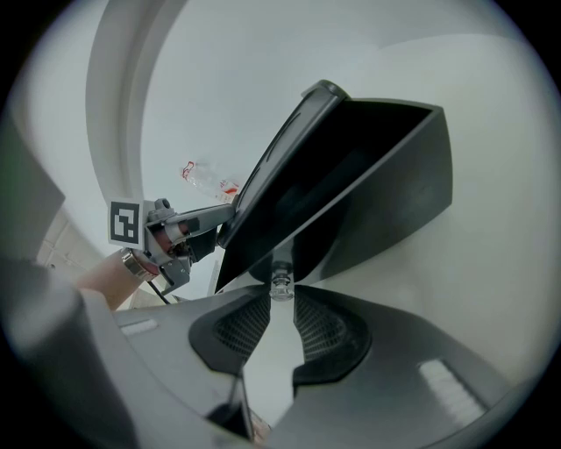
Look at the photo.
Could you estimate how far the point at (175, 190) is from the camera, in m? ~0.521 meters
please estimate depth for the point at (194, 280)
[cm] ~141.1 centimeters
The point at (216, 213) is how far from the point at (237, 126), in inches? ~13.6 inches
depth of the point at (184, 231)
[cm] ~16.2 centimeters
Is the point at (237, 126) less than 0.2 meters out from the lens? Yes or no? no
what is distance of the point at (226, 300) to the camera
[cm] ~7.2 centimeters
